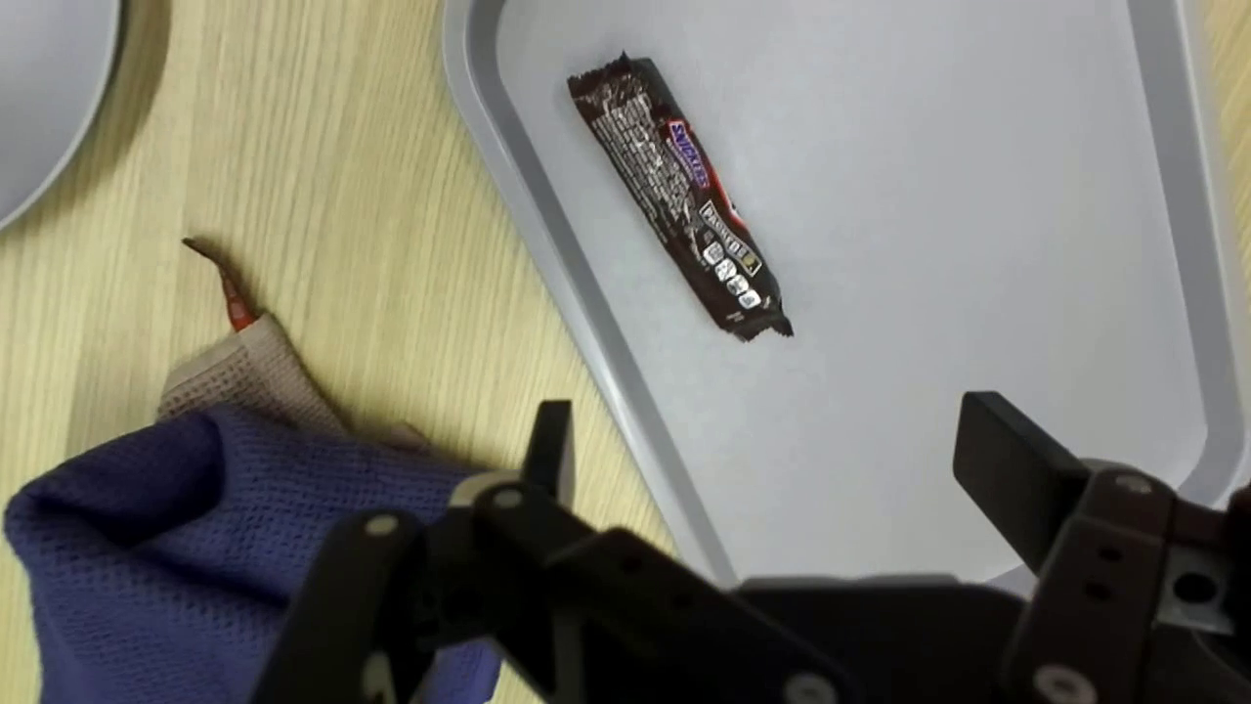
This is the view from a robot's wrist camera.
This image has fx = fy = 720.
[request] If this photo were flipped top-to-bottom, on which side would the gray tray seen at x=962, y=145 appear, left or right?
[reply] Right.
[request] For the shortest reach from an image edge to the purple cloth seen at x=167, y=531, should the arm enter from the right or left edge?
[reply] Left.
